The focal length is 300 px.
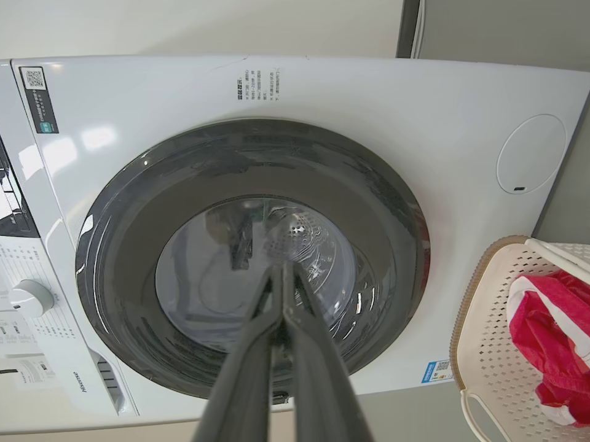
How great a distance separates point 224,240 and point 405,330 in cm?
35.8

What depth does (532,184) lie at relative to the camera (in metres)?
0.438

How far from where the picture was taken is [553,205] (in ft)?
1.546

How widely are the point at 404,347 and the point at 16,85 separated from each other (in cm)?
68.2

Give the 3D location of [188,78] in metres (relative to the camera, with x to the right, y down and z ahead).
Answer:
(-0.110, -0.148, 0.306)

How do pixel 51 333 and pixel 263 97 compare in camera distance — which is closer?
pixel 263 97

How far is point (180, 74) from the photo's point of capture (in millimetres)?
303

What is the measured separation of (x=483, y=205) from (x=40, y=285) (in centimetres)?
64.7

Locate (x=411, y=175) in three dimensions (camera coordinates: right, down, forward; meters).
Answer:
(0.151, -0.059, 0.397)

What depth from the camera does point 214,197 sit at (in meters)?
0.341

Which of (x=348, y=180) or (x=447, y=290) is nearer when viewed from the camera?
(x=348, y=180)

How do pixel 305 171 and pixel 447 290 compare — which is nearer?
pixel 305 171

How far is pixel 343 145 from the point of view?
1.087ft

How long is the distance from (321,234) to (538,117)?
318 mm

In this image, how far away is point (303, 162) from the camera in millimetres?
332

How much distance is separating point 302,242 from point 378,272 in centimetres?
11.9

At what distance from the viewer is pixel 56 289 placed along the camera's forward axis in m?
0.415

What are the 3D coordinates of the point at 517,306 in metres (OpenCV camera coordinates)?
(0.320, 0.122, 0.439)

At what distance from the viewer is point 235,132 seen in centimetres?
30.4

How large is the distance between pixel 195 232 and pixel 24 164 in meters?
0.212

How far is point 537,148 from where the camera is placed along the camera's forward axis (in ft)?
1.351
